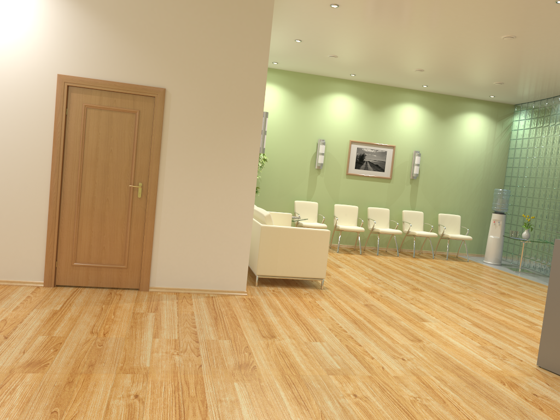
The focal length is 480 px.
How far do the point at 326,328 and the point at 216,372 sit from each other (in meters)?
1.46

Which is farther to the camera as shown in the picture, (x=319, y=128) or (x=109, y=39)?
(x=319, y=128)

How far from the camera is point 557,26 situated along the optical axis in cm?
550

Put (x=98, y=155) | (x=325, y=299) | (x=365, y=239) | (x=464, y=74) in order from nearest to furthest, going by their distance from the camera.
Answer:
(x=98, y=155)
(x=325, y=299)
(x=464, y=74)
(x=365, y=239)

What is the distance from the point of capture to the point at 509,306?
6.14 m

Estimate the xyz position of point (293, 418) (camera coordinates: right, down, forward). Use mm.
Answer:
(77, 1191, 2775)

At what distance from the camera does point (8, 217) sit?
4772 mm

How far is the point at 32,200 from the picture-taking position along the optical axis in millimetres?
4801

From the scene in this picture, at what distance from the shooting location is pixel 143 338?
12.3 ft

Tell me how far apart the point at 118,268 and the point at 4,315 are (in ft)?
4.15

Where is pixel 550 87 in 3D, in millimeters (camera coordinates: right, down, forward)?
(4733, -2149, 8488)

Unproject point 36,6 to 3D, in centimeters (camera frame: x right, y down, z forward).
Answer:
(-233, -195, 464)

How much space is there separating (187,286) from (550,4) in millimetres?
4737

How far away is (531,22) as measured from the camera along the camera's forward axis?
17.9 feet

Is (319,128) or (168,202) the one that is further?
(319,128)

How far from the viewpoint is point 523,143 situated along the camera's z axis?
33.1 ft

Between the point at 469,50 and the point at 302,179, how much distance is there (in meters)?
3.94

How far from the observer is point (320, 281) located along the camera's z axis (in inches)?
254

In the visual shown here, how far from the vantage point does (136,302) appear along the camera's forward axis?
185 inches

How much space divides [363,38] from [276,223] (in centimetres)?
307

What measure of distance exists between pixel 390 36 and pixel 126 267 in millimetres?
4501

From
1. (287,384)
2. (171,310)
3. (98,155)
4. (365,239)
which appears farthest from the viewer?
(365,239)

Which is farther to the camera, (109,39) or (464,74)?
(464,74)
